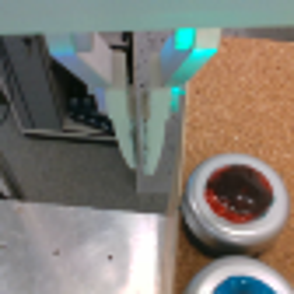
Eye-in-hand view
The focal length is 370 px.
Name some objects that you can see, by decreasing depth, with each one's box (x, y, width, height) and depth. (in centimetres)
- metal plate: [0, 200, 164, 94], 71.1 cm
- silver jar with red top: [182, 154, 108, 98], 23.1 cm

